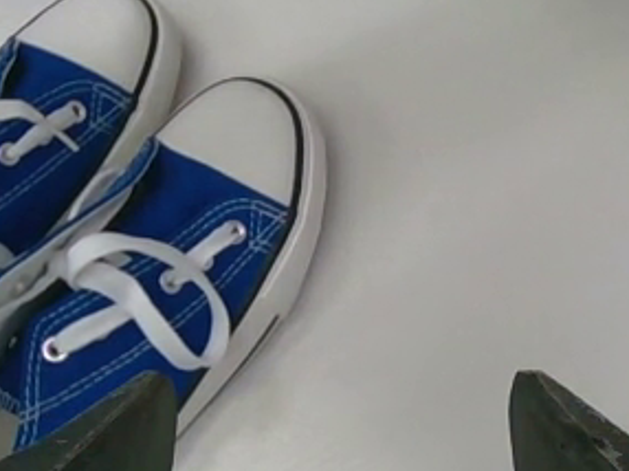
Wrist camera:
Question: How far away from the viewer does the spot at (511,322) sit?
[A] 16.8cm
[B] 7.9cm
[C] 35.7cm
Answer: C

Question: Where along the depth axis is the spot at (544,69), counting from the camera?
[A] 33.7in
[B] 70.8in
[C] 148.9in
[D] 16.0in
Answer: D

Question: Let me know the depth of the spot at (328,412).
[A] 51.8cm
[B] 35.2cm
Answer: B

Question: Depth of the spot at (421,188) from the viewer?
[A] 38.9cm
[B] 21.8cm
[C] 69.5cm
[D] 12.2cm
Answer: A

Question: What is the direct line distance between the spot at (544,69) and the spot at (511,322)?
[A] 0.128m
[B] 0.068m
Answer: A

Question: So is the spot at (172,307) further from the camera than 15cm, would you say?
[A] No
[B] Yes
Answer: B

